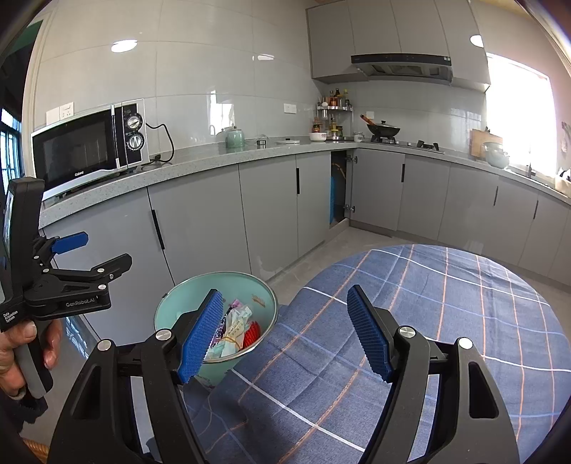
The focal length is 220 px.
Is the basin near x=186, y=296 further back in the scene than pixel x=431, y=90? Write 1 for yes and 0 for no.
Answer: 0
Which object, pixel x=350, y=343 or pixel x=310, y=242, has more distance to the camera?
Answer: pixel x=310, y=242
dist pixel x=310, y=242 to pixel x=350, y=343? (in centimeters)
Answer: 125.9 centimeters
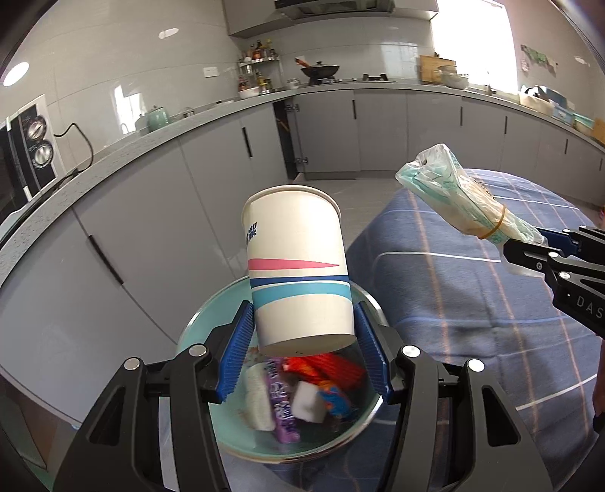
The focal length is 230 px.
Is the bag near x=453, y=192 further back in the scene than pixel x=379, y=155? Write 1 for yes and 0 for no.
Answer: 0
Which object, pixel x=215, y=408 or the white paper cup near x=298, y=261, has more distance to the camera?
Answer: pixel x=215, y=408
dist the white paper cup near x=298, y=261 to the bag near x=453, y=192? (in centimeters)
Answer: 13.0 centimeters
